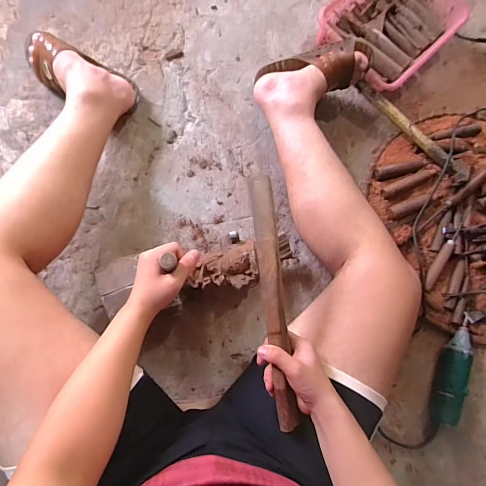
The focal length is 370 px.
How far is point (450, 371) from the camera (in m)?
0.71
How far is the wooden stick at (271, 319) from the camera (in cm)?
50.3
